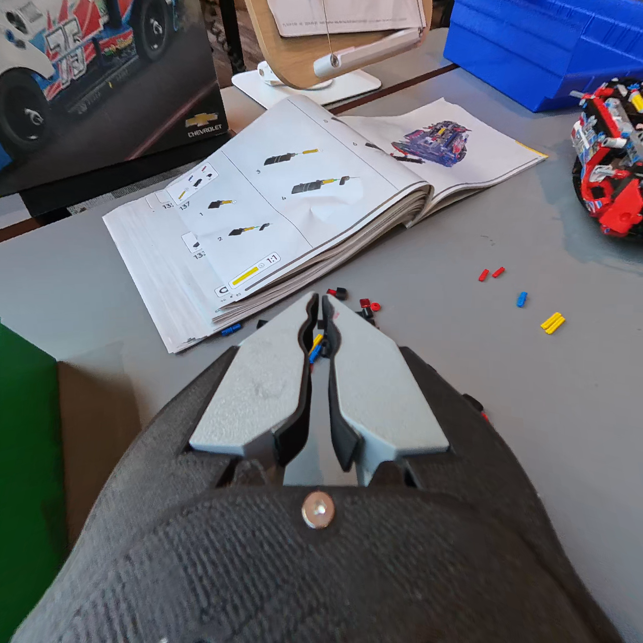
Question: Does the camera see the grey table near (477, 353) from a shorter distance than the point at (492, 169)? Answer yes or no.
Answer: yes

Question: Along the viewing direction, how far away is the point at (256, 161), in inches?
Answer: 11.1 inches

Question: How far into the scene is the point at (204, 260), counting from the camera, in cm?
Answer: 24.5 centimeters

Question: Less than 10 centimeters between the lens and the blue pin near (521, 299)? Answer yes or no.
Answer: no

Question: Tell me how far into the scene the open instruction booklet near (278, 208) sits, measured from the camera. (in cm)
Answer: 25.7 centimeters

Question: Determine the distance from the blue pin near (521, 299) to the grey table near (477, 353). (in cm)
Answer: 7.4 centimeters

